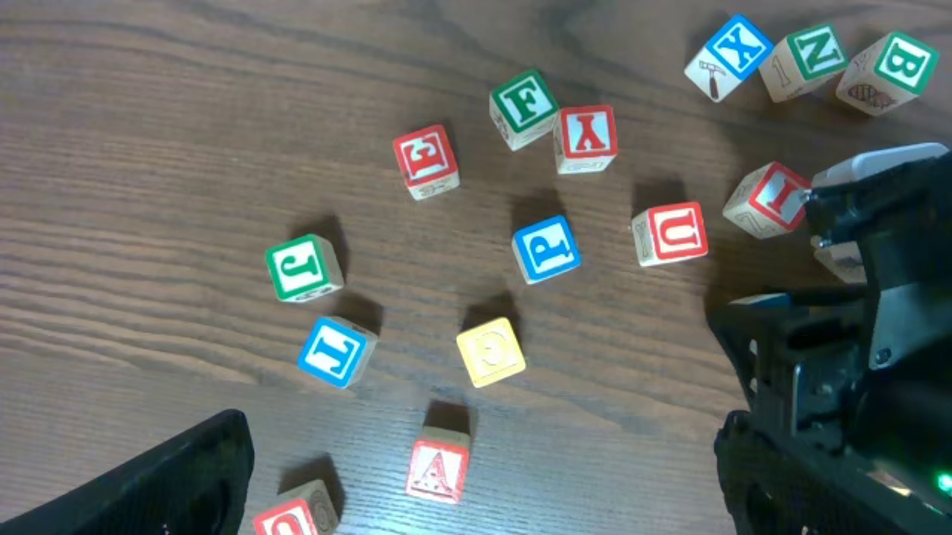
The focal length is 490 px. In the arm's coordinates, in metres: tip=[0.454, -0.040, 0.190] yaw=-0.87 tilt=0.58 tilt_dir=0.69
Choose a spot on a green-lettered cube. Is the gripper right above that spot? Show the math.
Green-lettered cube: at (302, 259)
Where the gripper would land: (472, 367)
Gap right in the image ≈ -0.094 m
Gap up in the image ≈ 0.057 m
Image right, in the arm's axes = (cos(yaw), sin(yaw)) = (cos(-0.87), sin(-0.87)) = (0.645, -0.764)
Image up, in the arm's axes = (-sin(yaw), cos(yaw)) = (0.764, 0.645)
Move = gap right × image right + gap up × image up = -0.094 × (0.645, -0.764) + 0.057 × (0.764, 0.645) = (-0.017, 0.109) m
New position = tip + move = (0.454, -0.040) + (-0.017, 0.109) = (0.437, 0.069) m
Distance to move = √((-0.017)² + 0.109²) = 0.110 m
Lined up (within 0.02 m)? 0.110 ≥ 0.02, so no
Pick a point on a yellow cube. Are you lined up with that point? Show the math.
Yellow cube: at (487, 342)
Where the gripper would land: (472, 367)
Gap right in the image ≈ 0.007 m
Gap up in the image ≈ 0.013 m
Image right, in the arm's axes = (cos(yaw), sin(yaw)) = (cos(-0.87), sin(-0.87)) = (0.645, -0.764)
Image up, in the arm's axes = (-sin(yaw), cos(yaw)) = (0.764, 0.645)
Move = gap right × image right + gap up × image up = 0.007 × (0.645, -0.764) + 0.013 × (0.764, 0.645) = (0.014, 0.003) m
New position = tip + move = (0.454, -0.040) + (0.014, 0.003) = (0.468, -0.037) m
Distance to move = √(0.014² + 0.003²) = 0.014 m
Lined up (within 0.02 m)? 0.014 < 0.02, so yes
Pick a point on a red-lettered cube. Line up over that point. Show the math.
Red-lettered cube: at (421, 147)
Where the gripper would land: (472, 367)
Gap right in the image ≈ -0.031 m
Gap up in the image ≈ 0.122 m
Image right, in the arm's axes = (cos(yaw), sin(yaw)) = (cos(-0.87), sin(-0.87)) = (0.645, -0.764)
Image up, in the arm's axes = (-sin(yaw), cos(yaw)) = (0.764, 0.645)
Move = gap right × image right + gap up × image up = -0.031 × (0.645, -0.764) + 0.122 × (0.764, 0.645) = (0.073, 0.102) m
New position = tip + move = (0.454, -0.040) + (0.073, 0.102) = (0.527, 0.062) m
Distance to move = √(0.073² + 0.102²) = 0.125 m
Lined up before the move (within 0.02 m)? 0.125 ≥ 0.02, so no
